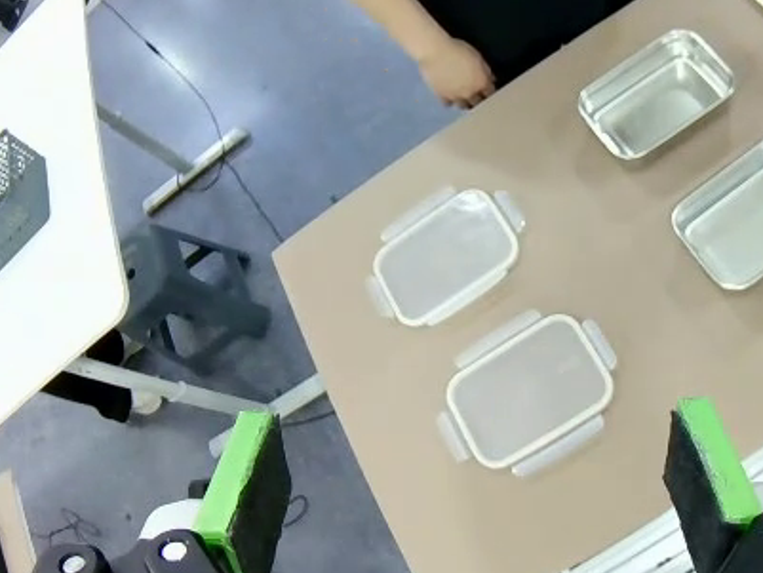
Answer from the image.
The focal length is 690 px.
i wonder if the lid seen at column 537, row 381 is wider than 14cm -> yes
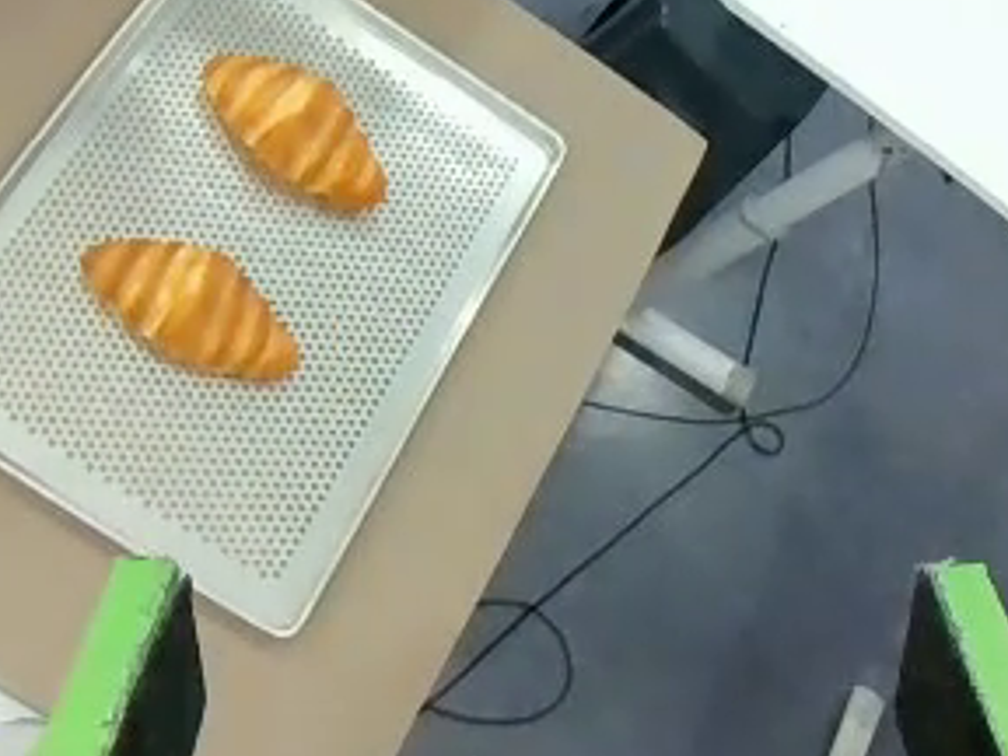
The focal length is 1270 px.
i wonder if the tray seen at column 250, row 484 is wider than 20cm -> yes
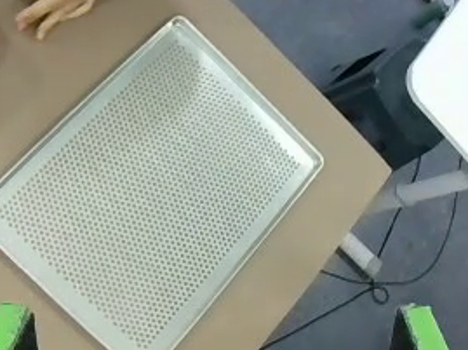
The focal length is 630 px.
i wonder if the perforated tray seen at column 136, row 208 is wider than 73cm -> no
